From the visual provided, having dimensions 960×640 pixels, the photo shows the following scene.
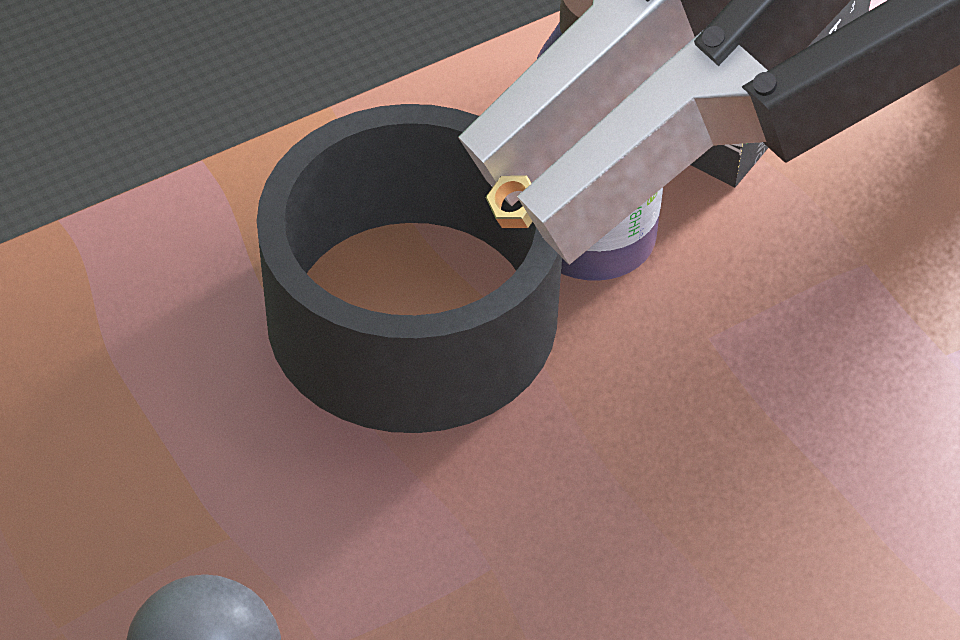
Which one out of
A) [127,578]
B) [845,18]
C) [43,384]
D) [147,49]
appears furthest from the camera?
[147,49]

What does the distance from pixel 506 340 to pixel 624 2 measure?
0.697 feet

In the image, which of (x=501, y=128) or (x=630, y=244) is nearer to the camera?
(x=501, y=128)

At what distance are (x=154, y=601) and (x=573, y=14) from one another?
20.4cm

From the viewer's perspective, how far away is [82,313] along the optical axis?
2.243 ft

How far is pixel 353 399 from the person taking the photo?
25.55 inches

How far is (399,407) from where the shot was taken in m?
0.647

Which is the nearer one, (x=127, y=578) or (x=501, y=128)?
(x=501, y=128)

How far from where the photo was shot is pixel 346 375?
640mm

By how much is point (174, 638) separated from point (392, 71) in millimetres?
1213

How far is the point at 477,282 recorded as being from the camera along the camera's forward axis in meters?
0.694

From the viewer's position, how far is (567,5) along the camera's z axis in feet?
2.032

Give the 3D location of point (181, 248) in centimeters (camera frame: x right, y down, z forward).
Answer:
(-9.7, -2.3, 70.1)

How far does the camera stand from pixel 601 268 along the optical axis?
0.690 meters

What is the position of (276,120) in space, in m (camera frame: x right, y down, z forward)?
(-0.162, -0.159, 1.710)

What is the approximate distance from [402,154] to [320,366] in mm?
80

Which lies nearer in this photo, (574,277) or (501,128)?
(501,128)

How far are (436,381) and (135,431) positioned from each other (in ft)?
0.313

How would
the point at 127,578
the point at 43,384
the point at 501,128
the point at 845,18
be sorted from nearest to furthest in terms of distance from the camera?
the point at 501,128 < the point at 127,578 < the point at 43,384 < the point at 845,18

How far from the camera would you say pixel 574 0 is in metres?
0.621

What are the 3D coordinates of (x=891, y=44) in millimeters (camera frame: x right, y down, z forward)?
(80, -54, 419)

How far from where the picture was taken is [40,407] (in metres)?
0.661

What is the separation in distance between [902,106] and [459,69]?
0.154 m
